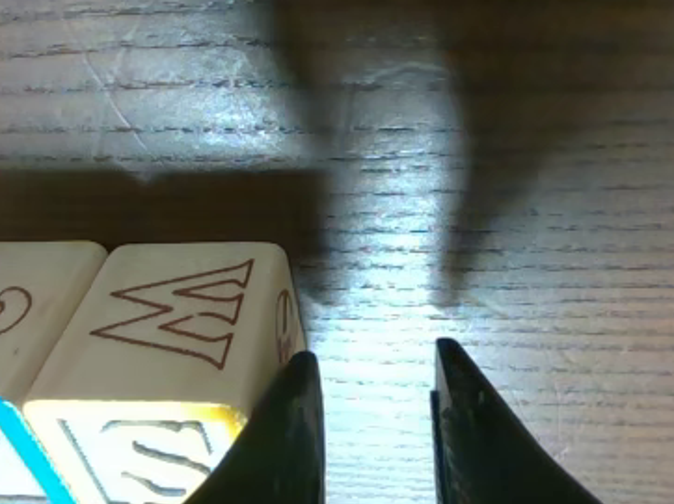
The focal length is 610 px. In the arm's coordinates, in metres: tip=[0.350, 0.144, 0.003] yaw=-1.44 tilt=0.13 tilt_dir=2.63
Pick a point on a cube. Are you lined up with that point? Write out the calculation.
Cube: at (183, 335)
Going straight down, the gripper lands at: (358, 330)
Error right in the picture ~ -0.022 m
Error up in the picture ~ 0.018 m
Picture right, in the arm's axes = (cos(yaw), sin(yaw)) = (cos(-1.44), sin(-1.44)) = (0.130, -0.991)
Picture up, in the arm's axes = (-sin(yaw), cos(yaw)) = (0.991, 0.130)
Move = error right * picture right + error up * picture up = -0.022 * (0.130, -0.991) + 0.018 * (0.991, 0.130) = (0.015, 0.024) m
Goal = tip + move = (0.350, 0.144) + (0.015, 0.024) = (0.365, 0.168) m
Length of the move = sqrt(0.015**2 + 0.024**2) = 0.028 m
Lined up (within 0.02 m)? 0.028 >= 0.02, so no
